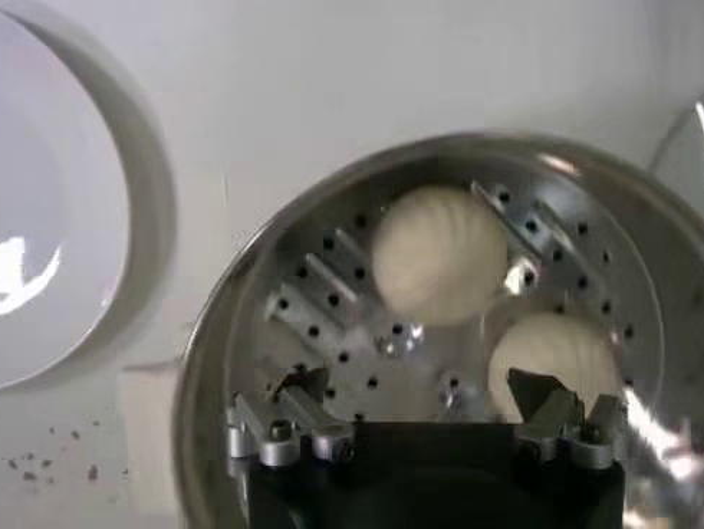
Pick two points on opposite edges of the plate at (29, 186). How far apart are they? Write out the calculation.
True size ≈ 27.4 cm
Edge pixels: (31, 35), (31, 375)
Size in pixels = 375 − 35 = 340 px
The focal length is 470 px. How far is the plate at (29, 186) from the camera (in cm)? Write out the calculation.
Distance from the camera = focal length × true size / size in pixels = 470 × 27.4 / 340 = 37.9 cm
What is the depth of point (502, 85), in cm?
40.8
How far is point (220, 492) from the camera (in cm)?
25.4
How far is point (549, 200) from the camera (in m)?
0.28
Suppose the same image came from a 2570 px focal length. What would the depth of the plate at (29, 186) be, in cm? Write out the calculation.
Distance from the camera = focal length × true size / size in pixels = 2570 × 27.4 / 340 = 207.1 cm
